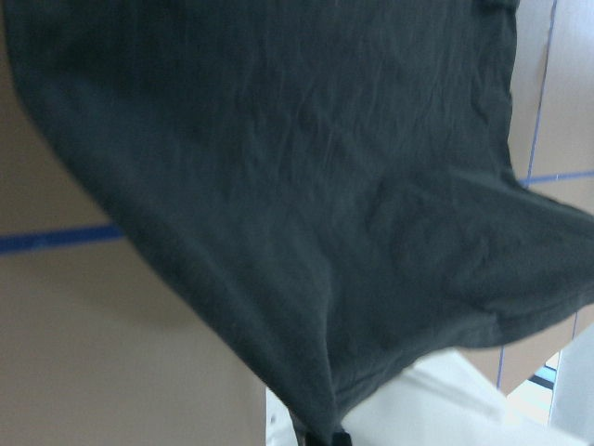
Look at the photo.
Query: Say which is more distant from the camera: point <279, 389> or point <71, 236>.
Result: It would be point <71, 236>.
Query: camera to point <60, 360> distance pls
Round it.
Result: Approximately 10 in.
Query: Say whether point <108, 422> sits closer to the lens than point <329, 426> does. Yes or no?
Result: no
Query: depth of point <120, 388>
Round it.
Result: I'd say 11 in.
Query: Point <120, 388> is how far from point <71, 236>? Round it.
Result: Approximately 4 in.
